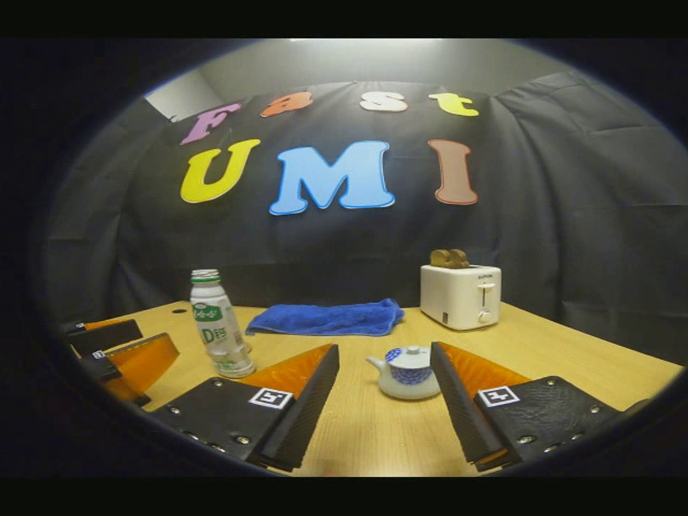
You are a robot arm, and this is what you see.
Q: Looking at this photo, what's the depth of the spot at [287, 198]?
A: Approximately 0.657 meters
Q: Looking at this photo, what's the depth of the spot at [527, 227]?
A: Approximately 0.557 meters
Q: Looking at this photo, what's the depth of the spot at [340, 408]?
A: Approximately 0.214 meters
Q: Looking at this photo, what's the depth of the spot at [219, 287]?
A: Approximately 0.257 meters
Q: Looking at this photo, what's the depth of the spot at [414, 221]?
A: Approximately 0.628 meters
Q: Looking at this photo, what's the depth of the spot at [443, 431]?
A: Approximately 0.147 meters
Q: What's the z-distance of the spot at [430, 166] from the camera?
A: Approximately 0.632 meters
